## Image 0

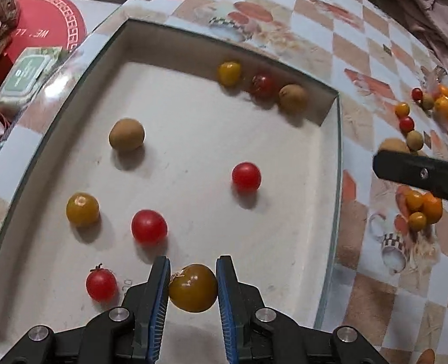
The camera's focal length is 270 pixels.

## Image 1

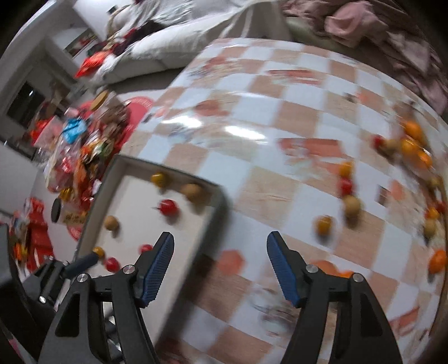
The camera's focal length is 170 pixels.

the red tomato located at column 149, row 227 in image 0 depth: 6.1in
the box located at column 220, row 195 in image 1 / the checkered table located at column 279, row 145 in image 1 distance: 4.2in
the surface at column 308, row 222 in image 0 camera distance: 8.2in
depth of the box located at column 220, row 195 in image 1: 7.1in
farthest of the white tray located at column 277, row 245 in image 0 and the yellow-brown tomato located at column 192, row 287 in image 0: the white tray
